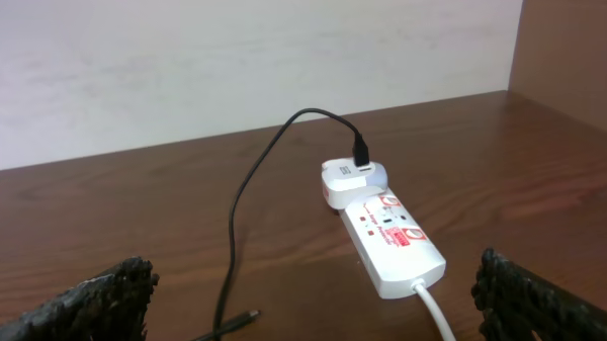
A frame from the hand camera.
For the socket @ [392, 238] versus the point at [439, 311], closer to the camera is the point at [439, 311].
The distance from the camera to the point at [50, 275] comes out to 34.7 cm.
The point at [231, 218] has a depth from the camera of 37.7 cm.
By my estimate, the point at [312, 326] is 26.7 cm from the camera.
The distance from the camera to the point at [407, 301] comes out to 27.7 cm.
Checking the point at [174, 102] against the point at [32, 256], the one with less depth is the point at [32, 256].
